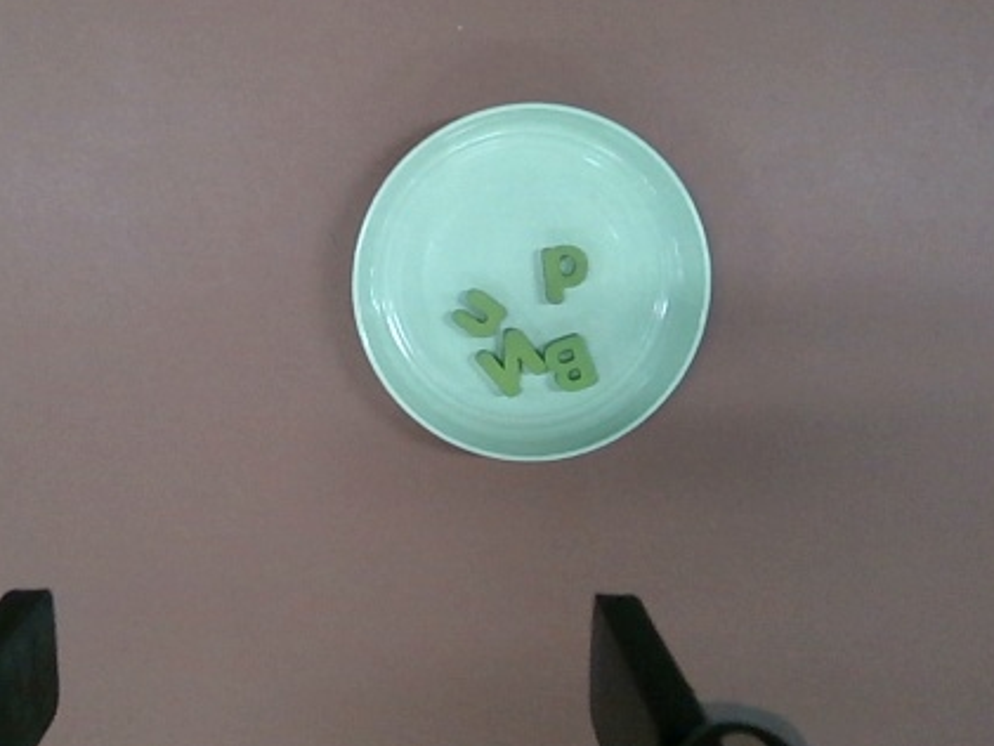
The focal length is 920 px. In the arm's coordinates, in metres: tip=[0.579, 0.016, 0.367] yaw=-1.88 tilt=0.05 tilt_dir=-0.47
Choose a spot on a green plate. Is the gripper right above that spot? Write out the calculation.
Green plate: at (506, 185)
Where the gripper would land: (359, 382)
Gap right in the image ≈ 0.086 m
Gap up in the image ≈ 0.114 m
Image right, in the arm's axes = (cos(yaw), sin(yaw)) = (cos(-1.88), sin(-1.88)) = (-0.304, -0.953)
Image up, in the arm's axes = (-sin(yaw), cos(yaw)) = (0.953, -0.304)
Move = gap right × image right + gap up × image up = 0.086 × (-0.304, -0.953) + 0.114 × (0.953, -0.304) = (0.082, -0.117) m
Target = tip + move = (0.579, 0.016) + (0.082, -0.117) = (0.661, -0.101) m
Length of the move = √(0.082² + (-0.117)²) = 0.143 m
Lined up (within 0.02 m)? 0.143 ≥ 0.02, so no
